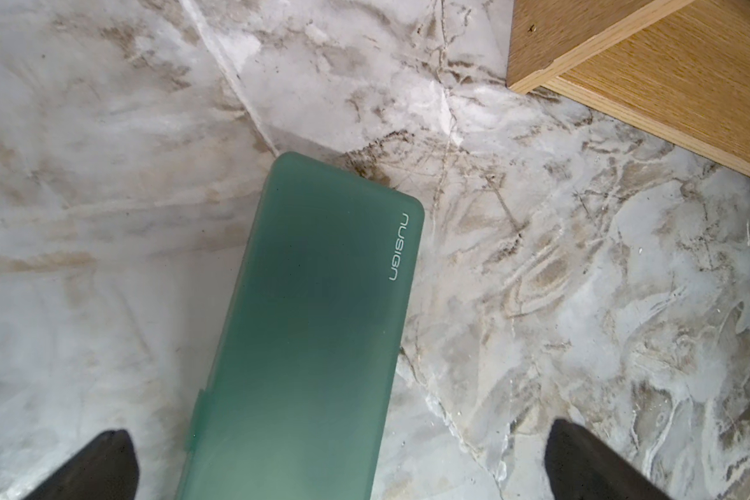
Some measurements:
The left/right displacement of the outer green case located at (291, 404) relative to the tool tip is 18 millimeters left.
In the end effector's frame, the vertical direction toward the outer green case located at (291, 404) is down.
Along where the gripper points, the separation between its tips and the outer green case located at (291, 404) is 45 millimeters.
